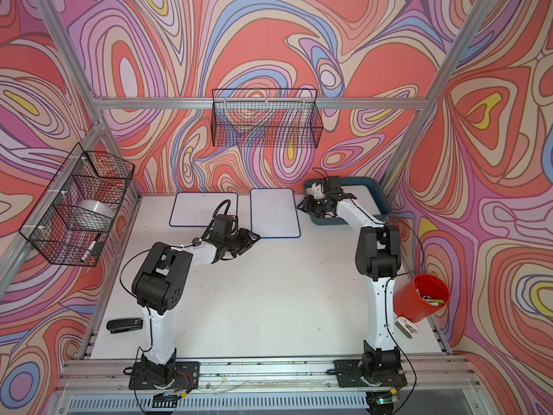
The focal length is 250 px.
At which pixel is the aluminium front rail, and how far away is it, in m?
(271, 377), 0.755 m
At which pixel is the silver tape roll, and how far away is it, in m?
(89, 215), 0.709 m
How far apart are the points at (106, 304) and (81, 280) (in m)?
0.122
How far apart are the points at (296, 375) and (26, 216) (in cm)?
84.3
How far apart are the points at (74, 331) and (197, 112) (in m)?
0.865
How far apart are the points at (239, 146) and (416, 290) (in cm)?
83.3
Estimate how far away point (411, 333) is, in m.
0.806
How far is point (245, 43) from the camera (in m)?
0.798
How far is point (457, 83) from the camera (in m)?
0.808
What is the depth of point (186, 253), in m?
0.561
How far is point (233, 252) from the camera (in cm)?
93.0
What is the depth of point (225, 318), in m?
0.867
